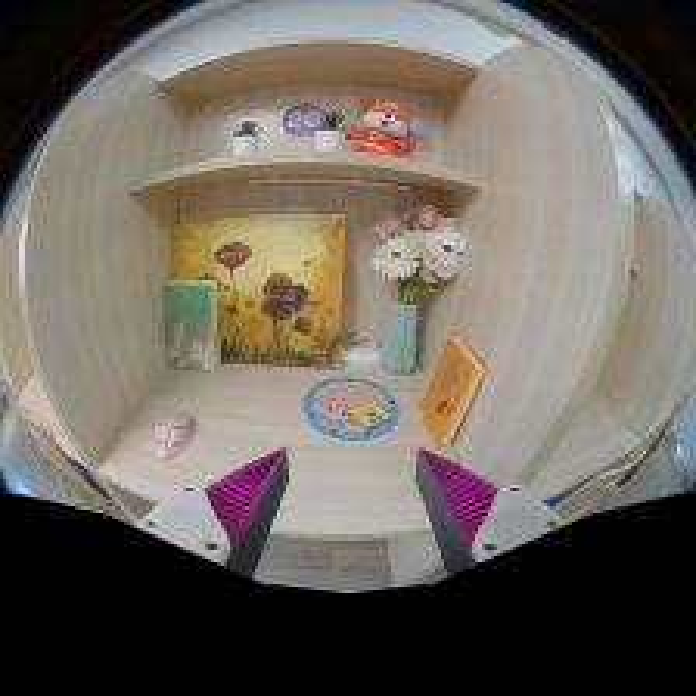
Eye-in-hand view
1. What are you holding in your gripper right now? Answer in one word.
Nothing
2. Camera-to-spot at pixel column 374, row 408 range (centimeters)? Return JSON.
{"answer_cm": 60.3}
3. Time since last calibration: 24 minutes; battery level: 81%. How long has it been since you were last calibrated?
24 minutes
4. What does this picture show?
It shows a pale wooden desk nook with decorations on the desktop and shelf, seen between the two open fingers of a gripper.
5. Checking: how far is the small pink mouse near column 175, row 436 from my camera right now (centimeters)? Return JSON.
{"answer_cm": 42.4}
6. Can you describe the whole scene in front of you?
I'm facing a light wooden desk with side panels and a shelf above it. On the desk are a painting of flowers, a vase of pink and white flowers, two books, a small pink object and a round mat with a blue border. The shelf holds two small potted plants, a purple disc with a number on it and a red plush toy.
